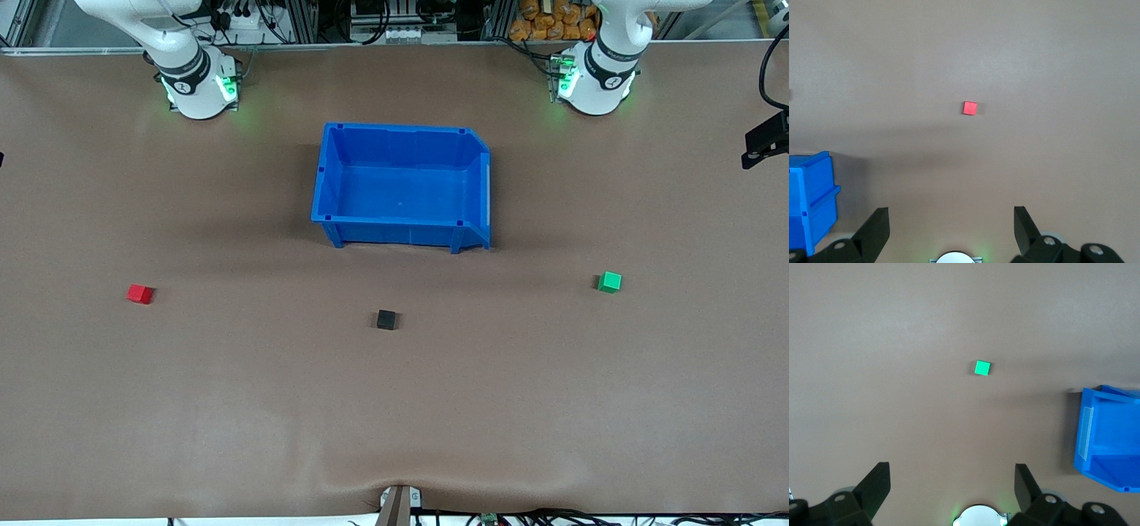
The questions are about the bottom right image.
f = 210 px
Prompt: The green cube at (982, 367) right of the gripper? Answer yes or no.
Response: Yes.

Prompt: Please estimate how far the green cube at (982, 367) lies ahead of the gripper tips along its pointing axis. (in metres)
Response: Approx. 0.422 m.

